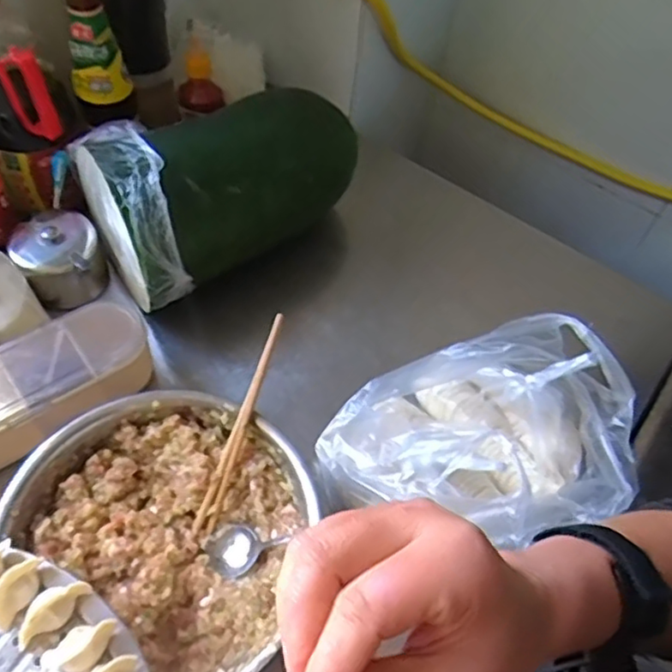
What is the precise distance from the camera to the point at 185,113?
34.25 inches

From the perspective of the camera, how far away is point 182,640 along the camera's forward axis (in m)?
0.530

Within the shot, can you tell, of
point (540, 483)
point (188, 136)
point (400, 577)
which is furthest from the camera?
point (188, 136)

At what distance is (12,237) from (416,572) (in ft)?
2.341

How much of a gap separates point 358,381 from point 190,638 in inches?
12.19

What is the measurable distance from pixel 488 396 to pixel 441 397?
4.8 centimetres

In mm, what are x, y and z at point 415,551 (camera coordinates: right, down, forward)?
(25, 69, 203)

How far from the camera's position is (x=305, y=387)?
0.710 m

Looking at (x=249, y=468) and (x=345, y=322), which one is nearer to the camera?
(x=249, y=468)

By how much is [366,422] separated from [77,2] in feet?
1.818

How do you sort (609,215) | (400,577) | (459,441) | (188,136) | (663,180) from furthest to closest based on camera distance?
(609,215)
(663,180)
(188,136)
(459,441)
(400,577)

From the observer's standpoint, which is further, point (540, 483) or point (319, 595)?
point (540, 483)

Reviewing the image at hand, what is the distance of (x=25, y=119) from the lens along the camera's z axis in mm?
712

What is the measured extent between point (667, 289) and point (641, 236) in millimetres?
137

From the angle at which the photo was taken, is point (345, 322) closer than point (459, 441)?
No

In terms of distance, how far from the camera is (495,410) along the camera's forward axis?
0.658 meters

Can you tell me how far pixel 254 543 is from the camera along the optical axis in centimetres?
56.1

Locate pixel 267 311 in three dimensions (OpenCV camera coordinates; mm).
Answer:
(-83, -29, 766)

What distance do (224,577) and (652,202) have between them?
91.3cm

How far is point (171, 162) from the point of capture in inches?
25.68

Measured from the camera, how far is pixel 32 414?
23.13 inches

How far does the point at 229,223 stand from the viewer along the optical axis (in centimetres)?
68.0

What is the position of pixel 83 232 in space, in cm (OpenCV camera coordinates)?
(-29.6, -12.1, 74.3)
